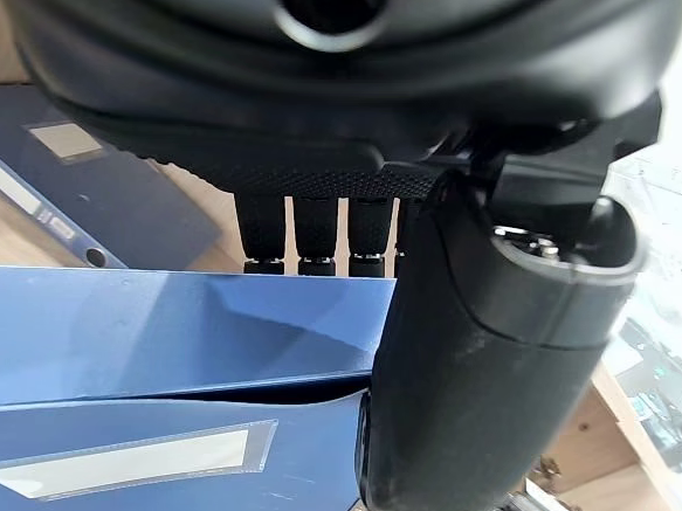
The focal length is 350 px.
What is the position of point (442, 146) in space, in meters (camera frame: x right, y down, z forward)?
(0.017, -0.019, 0.061)

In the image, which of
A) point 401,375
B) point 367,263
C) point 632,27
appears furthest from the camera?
point 367,263

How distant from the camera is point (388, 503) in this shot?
0.277 feet

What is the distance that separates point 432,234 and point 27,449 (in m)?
0.127

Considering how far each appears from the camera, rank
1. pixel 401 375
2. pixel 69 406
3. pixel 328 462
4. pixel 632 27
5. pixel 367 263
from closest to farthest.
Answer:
pixel 632 27 → pixel 401 375 → pixel 69 406 → pixel 328 462 → pixel 367 263

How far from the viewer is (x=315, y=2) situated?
0.043 m

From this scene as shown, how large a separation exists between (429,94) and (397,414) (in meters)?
0.061

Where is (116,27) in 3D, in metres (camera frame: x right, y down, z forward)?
(-0.028, -0.028, 0.045)

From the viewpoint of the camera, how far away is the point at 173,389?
0.309ft

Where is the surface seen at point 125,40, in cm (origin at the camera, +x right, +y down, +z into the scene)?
(-2.7, -2.7, 4.6)

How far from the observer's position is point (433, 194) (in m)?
0.064

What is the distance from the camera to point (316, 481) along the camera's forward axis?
0.147m

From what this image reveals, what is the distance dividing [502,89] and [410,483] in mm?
81

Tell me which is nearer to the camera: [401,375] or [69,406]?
[401,375]

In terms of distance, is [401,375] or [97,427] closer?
[401,375]

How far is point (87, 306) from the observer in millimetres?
105

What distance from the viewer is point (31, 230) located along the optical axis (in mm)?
357

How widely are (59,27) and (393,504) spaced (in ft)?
0.353

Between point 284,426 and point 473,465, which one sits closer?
point 473,465

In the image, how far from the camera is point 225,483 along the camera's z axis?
135 millimetres

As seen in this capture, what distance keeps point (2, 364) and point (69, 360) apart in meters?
0.014

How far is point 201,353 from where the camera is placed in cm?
10.1

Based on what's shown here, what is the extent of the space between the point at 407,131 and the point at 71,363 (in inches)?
3.93
